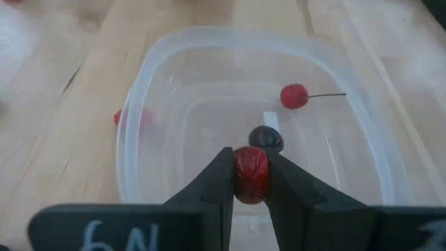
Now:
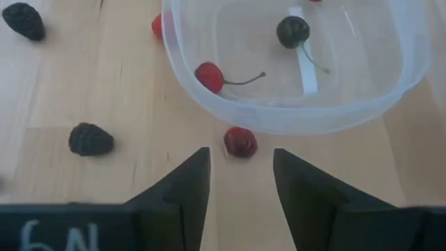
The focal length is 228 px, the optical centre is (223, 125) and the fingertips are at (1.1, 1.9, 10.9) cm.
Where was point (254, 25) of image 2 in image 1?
[226, 127]
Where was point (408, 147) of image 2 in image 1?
out of view
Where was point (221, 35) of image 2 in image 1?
[188, 135]
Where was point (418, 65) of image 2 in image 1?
[397, 191]
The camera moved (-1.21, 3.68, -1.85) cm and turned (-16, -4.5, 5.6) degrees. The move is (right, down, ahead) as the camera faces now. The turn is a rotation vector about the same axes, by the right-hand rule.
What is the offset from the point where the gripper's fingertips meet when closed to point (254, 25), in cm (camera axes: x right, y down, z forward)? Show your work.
In image 1: (226, 127)
Lens distortion: small
Without the rotation = (226, 127) rotated by (16, 4.5, -5.6) degrees = (241, 60)
Shift in y = 60 - 25 = 35 px
Pixels from centre = 60 - 125 = -65 px
Depth = (focal length × move down - pixels from centre × move ahead) / shift = (228 × 3.68 - (-65) × (-1.85)) / 35 = (839.04 - 120.25) / 35 = 718.79 / 35 = 20.5 cm
Right of the camera = (x - centre x) × depth / focal length = (254 - 223) × 20.5 / 228 = 2.8 cm
Down from the camera = (y - centre y) × depth / focal length = (25 - 125) × 20.5 / 228 = -9.0 cm
Offset = (right, down, depth) - fingertips = (2.8, -9.0, 20.5) - (1.1, 1.9, 10.9) = (1.7, -10.9, 9.6) cm
Is that point where the fingertips would close? no
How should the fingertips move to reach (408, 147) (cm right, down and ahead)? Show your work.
In image 1: out of view, so can't triangulate
Estimated depth ≈ 17.6 cm
Right of the camera ≈ 14.5 cm
Down from the camera ≈ 1.7 cm
Offset = (right, down, depth) - fingertips = (14.5, 1.7, 17.6) - (1.1, 1.9, 10.9) = (13.4, -0.2, 6.7) cm
Is that point where the fingertips would close? no
